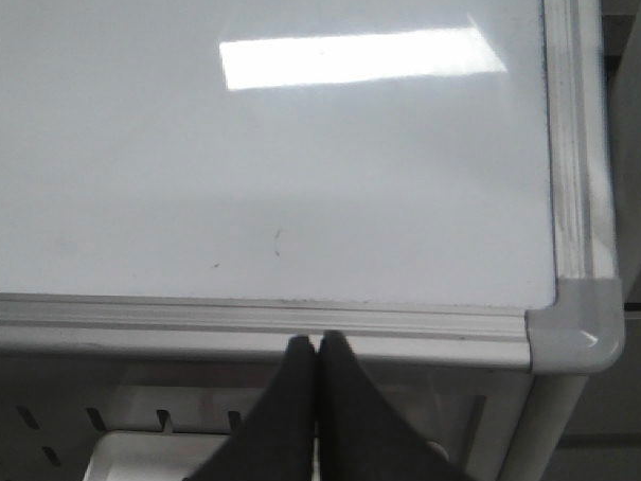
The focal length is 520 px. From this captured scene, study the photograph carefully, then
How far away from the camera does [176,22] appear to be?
0.205 m

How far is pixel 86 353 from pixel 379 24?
164 millimetres

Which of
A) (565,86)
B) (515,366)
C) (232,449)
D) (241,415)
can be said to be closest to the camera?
(232,449)

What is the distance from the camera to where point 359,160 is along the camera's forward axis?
0.637 feet

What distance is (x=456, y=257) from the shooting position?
185 mm

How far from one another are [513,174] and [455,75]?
0.044 metres

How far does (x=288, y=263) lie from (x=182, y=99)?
0.076 m

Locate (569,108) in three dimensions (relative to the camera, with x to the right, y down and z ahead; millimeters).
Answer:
(93, -49, 194)

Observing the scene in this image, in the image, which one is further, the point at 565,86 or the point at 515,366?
the point at 565,86

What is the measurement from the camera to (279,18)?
20.4cm

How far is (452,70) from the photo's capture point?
200 millimetres

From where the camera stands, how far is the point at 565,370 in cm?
17.6

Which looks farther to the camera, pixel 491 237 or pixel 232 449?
pixel 491 237

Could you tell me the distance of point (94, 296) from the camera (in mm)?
186

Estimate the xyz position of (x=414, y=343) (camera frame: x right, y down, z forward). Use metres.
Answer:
(0.032, 0.035, 0.177)

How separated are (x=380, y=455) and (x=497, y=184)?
0.466ft

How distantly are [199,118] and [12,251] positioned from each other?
0.084 metres

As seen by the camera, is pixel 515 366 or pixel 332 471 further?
pixel 515 366

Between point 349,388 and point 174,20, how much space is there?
0.566ft

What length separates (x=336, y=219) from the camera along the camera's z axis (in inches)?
7.48

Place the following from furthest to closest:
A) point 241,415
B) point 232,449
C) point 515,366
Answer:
point 241,415, point 515,366, point 232,449

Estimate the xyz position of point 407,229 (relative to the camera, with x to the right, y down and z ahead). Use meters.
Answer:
(0.032, -0.004, 0.189)

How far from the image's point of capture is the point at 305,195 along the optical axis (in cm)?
19.2
